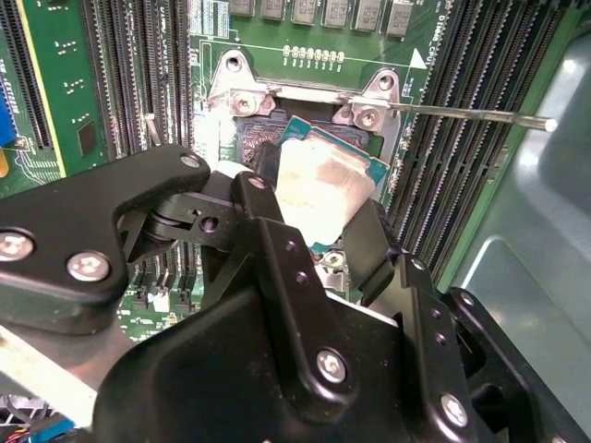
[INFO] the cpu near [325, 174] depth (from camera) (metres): 0.15
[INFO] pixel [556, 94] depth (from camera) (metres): 0.14
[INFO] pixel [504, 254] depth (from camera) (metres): 0.16
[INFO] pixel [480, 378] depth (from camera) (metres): 0.10
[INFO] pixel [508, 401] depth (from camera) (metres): 0.09
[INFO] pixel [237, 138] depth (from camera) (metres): 0.14
